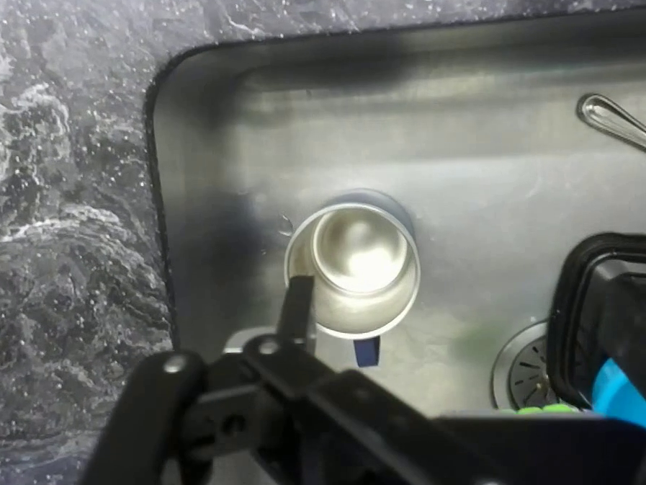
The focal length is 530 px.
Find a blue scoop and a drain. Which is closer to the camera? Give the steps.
Blue scoop: at (621, 403), depth ~ 36.8 cm
Drain: at (522, 389), depth ~ 44.2 cm
Comparison: 36.8 < 44.2
Closer to the camera: blue scoop
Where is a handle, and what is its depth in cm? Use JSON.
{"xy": [602, 113], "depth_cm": 39.1}
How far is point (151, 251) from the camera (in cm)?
31.1
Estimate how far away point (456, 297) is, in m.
0.43
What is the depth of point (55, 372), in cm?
33.0
